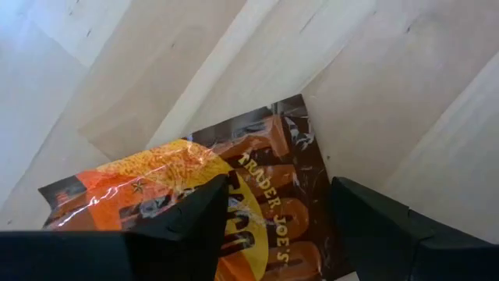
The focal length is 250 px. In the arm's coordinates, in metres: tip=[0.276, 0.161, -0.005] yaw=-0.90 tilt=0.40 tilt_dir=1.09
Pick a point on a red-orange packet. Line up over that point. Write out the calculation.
Red-orange packet: at (257, 194)
Going straight down, the gripper lands at: (275, 187)
Error right in the image ~ -0.006 m
Error up in the image ~ -0.003 m
Image right, in the arm's axes = (cos(yaw), sin(yaw)) = (cos(-0.90), sin(-0.90)) = (0.622, -0.783)
Image up, in the arm's axes = (-sin(yaw), cos(yaw)) = (0.783, 0.622)
Move = error right * image right + error up * image up = -0.006 * (0.622, -0.783) + (-0.003) * (0.783, 0.622) = (-0.006, 0.003) m
New position = tip + move = (0.276, 0.161) + (-0.006, 0.003) = (0.270, 0.164) m
Length of the move = sqrt((-0.006)**2 + 0.003**2) = 0.007 m
Already lined up (within 0.02 m)? 0.007 < 0.02, so yes
